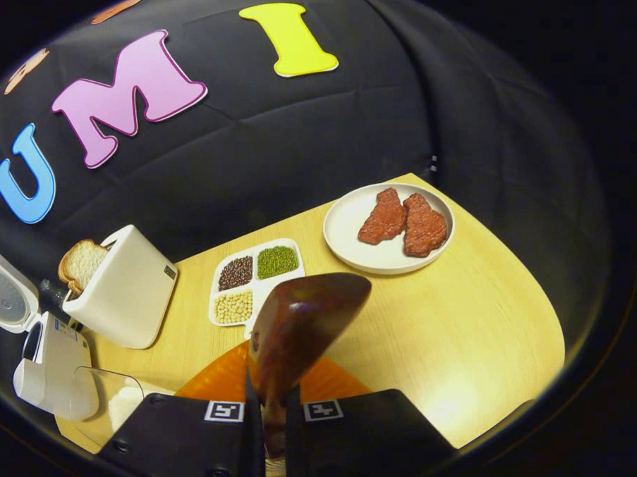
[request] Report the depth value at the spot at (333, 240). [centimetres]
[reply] The camera is 35.5 centimetres from the spot at (333, 240).
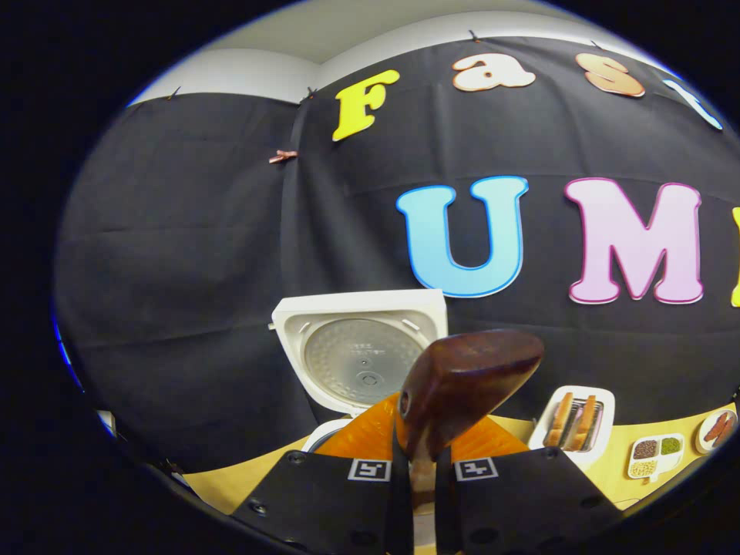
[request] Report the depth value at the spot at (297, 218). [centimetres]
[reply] The camera is 84.7 centimetres from the spot at (297, 218).
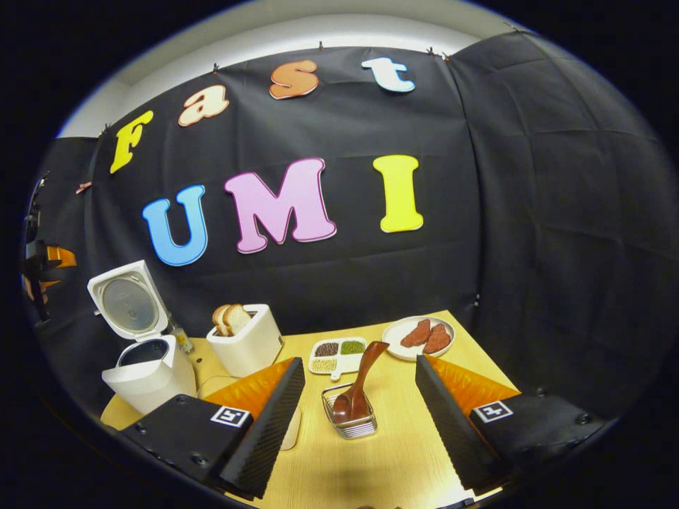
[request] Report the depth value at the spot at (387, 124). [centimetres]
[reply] The camera is 69.7 centimetres from the spot at (387, 124).
